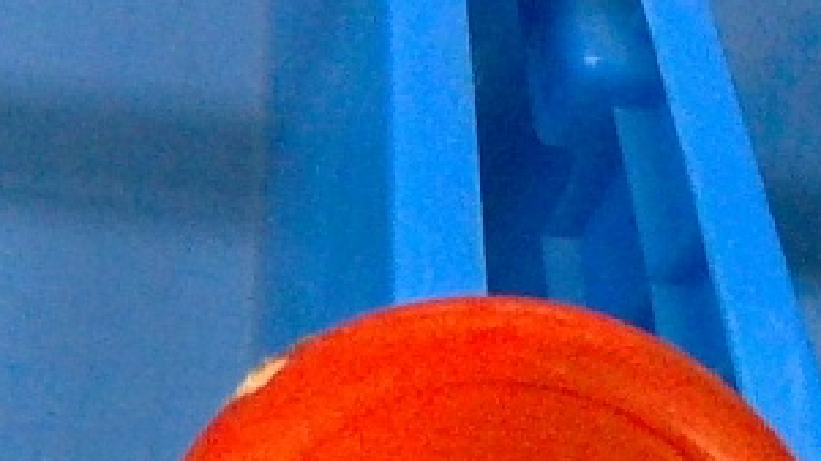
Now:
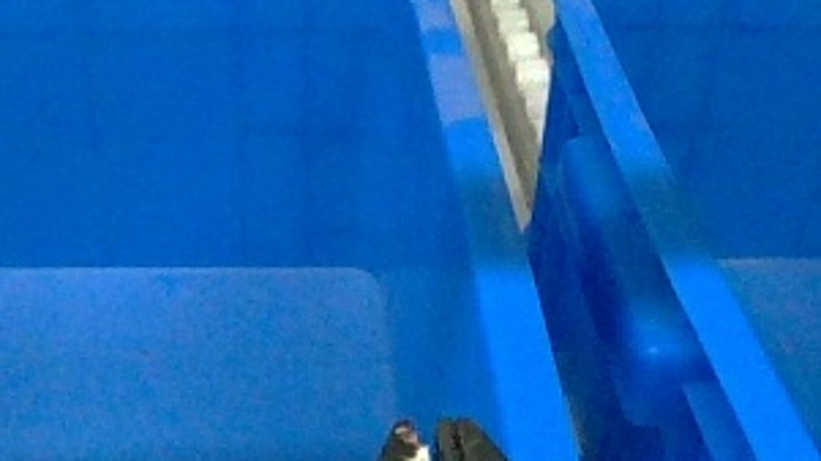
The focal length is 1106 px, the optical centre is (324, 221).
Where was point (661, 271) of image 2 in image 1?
out of view
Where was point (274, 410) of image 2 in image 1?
[119, 40]
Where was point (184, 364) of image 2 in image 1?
out of view
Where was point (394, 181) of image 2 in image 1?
out of view
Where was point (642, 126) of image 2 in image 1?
out of view
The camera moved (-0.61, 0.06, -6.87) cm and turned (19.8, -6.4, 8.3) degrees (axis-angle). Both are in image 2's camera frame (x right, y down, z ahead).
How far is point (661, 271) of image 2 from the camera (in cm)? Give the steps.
Match in image 1: out of view, so can't triangulate
Estimated depth ≈ 28.8 cm
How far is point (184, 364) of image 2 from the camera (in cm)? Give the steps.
Match in image 1: out of view, so can't triangulate
Estimated depth ≈ 47.0 cm
